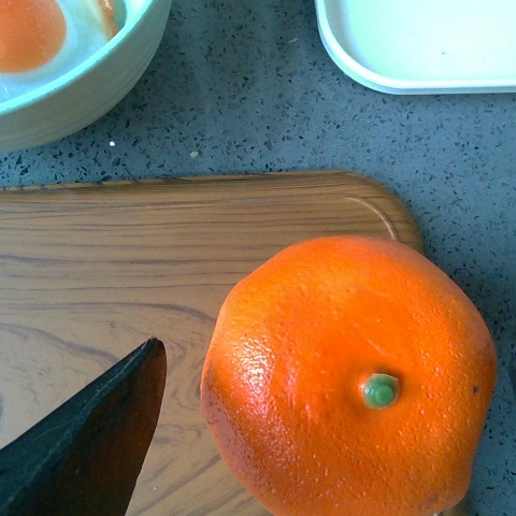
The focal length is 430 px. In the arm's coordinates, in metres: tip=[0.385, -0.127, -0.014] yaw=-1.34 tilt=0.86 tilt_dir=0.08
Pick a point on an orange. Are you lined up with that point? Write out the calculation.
Orange: pixel (350, 368)
Going straight down, the gripper lands at: (333, 354)
Gap right in the picture ≈ 0.000 m
Gap up in the picture ≈ -0.004 m
Picture right, in the arm's axes = (cos(yaw), sin(yaw)) = (cos(-1.34), sin(-1.34)) = (0.229, -0.973)
Picture up, in the arm's axes = (-sin(yaw), cos(yaw)) = (0.973, 0.229)
Move = gap right × picture right + gap up × picture up = 0.000 × (0.229, -0.973) + (-0.004) × (0.973, 0.229) = (-0.004, -0.001) m
New position = tip + move = (0.385, -0.127) + (-0.004, -0.001) = (0.381, -0.128) m
Distance to move = √((-0.004)² + (-0.001)²) = 0.004 m
Lined up (within 0.02 m)? 0.004 < 0.02, so yes
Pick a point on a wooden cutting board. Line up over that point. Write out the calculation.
Wooden cutting board: pixel (73, 273)
Going straight down, the gripper lands at: (333, 354)
Gap right in the picture ≈ -0.078 m
Gap up in the picture ≈ 0.031 m
Picture right, in the arm's axes = (cos(yaw), sin(yaw)) = (cos(-1.34), sin(-1.34)) = (0.229, -0.973)
Picture up, in the arm's axes = (-sin(yaw), cos(yaw)) = (0.973, 0.229)
Move = gap right × picture right + gap up × picture up = -0.078 × (0.229, -0.973) + 0.031 × (0.973, 0.229) = (0.012, 0.083) m
New position = tip + move = (0.385, -0.127) + (0.012, 0.083) = (0.397, -0.044) m
Distance to move = √(0.012² + 0.083²) = 0.084 m
Already lined up (within 0.02 m)? 0.084 ≥ 0.02, so no
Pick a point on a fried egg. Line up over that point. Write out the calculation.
Fried egg: pixel (13, 47)
Going straight down, the gripper lands at: (333, 354)
Gap right in the picture ≈ -0.102 m
Gap up in the picture ≈ 0.099 m
Picture right, in the arm's axes = (cos(yaw), sin(yaw)) = (cos(-1.34), sin(-1.34)) = (0.229, -0.973)
Picture up, in the arm's axes = (-sin(yaw), cos(yaw)) = (0.973, 0.229)
Move = gap right × picture right + gap up × picture up = -0.102 × (0.229, -0.973) + 0.099 × (0.973, 0.229) = (0.073, 0.122) m
New position = tip + move = (0.385, -0.127) + (0.073, 0.122) = (0.458, -0.005) m
Distance to move = √(0.073² + 0.122²) = 0.142 m
Already lined up (within 0.02 m)? 0.142 ≥ 0.02, so no
